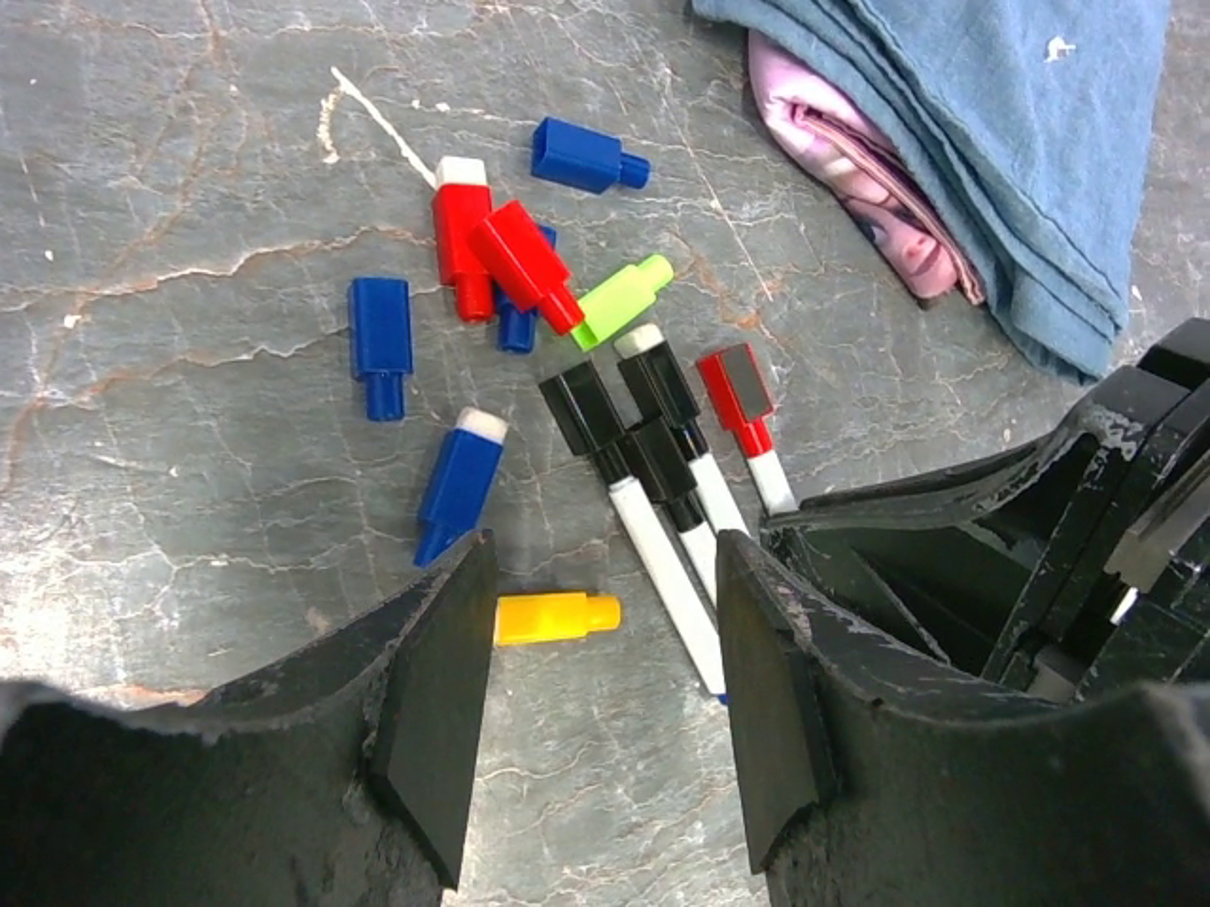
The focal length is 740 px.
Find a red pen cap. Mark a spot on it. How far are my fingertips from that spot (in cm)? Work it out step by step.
Where the fingertips would meet: at (604, 548), depth ≈ 14.9 cm
Red pen cap: at (732, 378), depth ≈ 22.0 cm
Forward = object depth − fingertip depth = 22.0 − 14.9 = 7.1 cm
Right of the fingertips ≈ 3.7 cm
Down from the fingertips ≈ -4.1 cm
Total distance = √(forward² + right² + down²) = √(7.1² + 3.7² + (-4.1)²) = 9.0 cm
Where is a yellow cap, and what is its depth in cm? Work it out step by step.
Pixel: (556, 615)
Opposite edges: (556, 594), (559, 640)
Size in the image = √((559 − 556)² + (640 − 594)²) = 46 px
Actual size ≈ 1.1 cm
Depth = focal length × actual size ÷ size in the image = 740 × 1.1 ÷ 46 = 17.7 cm
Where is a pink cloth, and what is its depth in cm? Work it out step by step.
Pixel: (813, 121)
Opposite edges: (836, 193), (889, 145)
Size in the image = √((889 − 836)² + (193 − 145)²) = 72 px
Actual size ≈ 2.3 cm
Depth = focal length × actual size ÷ size in the image = 740 × 2.3 ÷ 72 = 23.6 cm
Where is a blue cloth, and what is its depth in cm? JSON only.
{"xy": [1023, 146], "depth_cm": 25.0}
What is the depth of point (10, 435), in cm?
14.7
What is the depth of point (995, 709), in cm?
6.3
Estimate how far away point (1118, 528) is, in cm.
12.5
